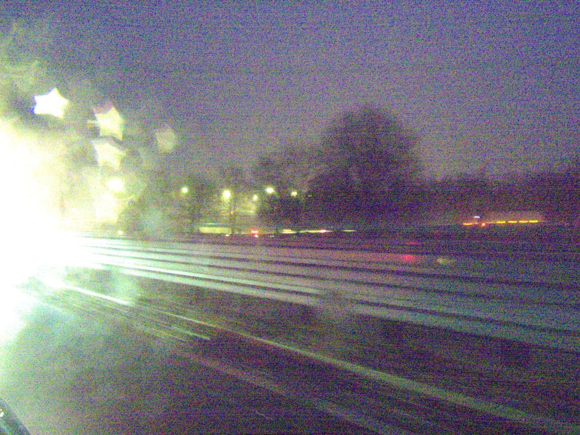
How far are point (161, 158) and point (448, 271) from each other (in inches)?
1148

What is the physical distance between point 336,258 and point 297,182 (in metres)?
34.4

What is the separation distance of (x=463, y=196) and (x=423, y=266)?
67932mm

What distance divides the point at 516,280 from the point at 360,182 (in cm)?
3351

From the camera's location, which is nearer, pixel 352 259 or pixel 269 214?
pixel 352 259

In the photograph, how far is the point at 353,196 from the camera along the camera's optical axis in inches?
1408

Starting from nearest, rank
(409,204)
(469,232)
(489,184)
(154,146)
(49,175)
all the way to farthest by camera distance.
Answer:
(469,232)
(154,146)
(409,204)
(49,175)
(489,184)

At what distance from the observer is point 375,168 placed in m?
33.4

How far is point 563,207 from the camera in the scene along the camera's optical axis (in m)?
59.2

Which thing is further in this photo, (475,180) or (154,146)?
(475,180)

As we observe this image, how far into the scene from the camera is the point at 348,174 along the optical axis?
35352mm

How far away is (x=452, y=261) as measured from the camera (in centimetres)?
306

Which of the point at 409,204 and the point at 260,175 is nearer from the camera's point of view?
the point at 409,204

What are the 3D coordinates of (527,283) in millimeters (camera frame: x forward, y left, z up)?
(2778, -1770, -478)

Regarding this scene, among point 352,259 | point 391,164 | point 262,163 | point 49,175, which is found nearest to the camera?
point 352,259

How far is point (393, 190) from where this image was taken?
1210 inches

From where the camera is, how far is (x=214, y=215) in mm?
51168

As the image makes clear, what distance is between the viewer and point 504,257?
2.86 metres

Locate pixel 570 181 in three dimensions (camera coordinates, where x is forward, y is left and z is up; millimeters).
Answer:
(57684, -43119, 5458)

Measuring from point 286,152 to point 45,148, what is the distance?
2999 cm

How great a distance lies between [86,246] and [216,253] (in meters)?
4.16

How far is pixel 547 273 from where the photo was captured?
8.91 ft

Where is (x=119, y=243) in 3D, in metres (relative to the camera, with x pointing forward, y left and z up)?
(6.50, 3.12, -0.47)
